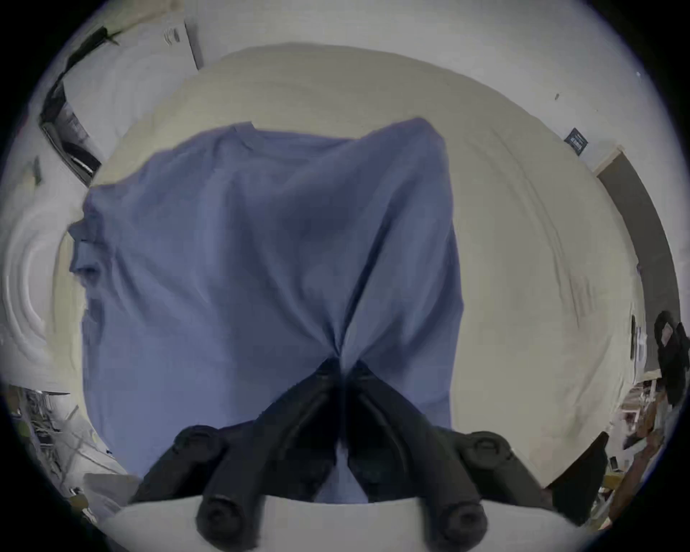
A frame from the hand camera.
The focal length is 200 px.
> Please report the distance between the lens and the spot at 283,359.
Roughly 12.5 cm.
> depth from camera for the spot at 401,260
Depth: 14.2 cm.
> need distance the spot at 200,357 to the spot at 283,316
Approximately 7.8 cm.
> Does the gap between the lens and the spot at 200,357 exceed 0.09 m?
yes
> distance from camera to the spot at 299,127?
Maybe 18.6 cm.
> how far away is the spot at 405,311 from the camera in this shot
The camera is 13.3 cm from the spot at 405,311.
